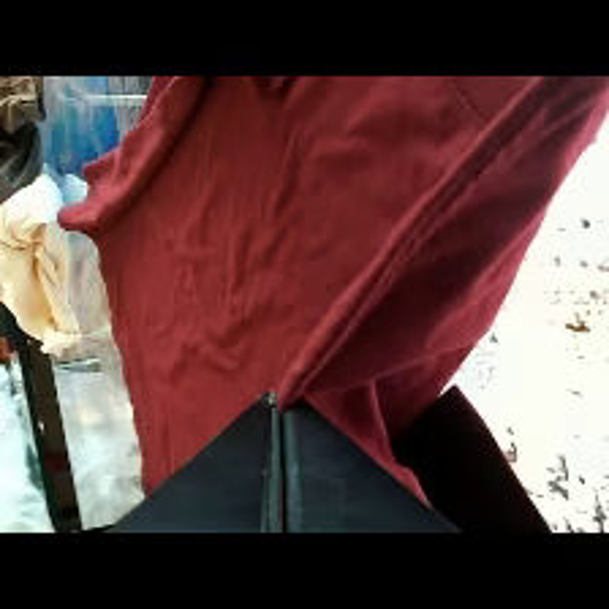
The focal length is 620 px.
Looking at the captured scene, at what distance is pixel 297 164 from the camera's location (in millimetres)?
350

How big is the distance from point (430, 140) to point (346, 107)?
0.189 feet

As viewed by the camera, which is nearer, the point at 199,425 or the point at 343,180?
the point at 343,180

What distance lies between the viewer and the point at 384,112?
0.284 meters

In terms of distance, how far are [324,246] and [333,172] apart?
4.0 cm

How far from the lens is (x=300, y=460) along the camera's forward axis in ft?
0.409

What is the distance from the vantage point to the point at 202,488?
10.9cm

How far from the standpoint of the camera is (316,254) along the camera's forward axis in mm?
351

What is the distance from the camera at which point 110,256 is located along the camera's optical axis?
0.665 metres

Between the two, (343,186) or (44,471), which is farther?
(44,471)

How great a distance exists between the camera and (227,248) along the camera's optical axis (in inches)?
17.36

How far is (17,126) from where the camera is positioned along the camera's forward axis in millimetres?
873

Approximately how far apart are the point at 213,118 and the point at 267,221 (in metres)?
0.100

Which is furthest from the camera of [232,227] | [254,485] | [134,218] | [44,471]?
[44,471]

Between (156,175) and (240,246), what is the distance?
0.514ft

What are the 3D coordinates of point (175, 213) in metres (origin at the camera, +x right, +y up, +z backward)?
(-0.074, 0.103, -0.516)

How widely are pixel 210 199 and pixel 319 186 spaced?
137mm

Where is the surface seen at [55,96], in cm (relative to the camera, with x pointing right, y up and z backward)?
(-27.4, 31.7, -82.0)

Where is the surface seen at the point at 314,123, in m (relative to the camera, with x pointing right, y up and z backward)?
(0.026, 0.114, -0.330)

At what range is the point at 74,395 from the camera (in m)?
1.098

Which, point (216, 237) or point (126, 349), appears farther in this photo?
point (126, 349)

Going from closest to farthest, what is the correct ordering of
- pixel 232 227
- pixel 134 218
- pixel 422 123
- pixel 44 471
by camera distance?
1. pixel 422 123
2. pixel 232 227
3. pixel 134 218
4. pixel 44 471

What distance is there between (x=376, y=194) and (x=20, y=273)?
2.272 feet
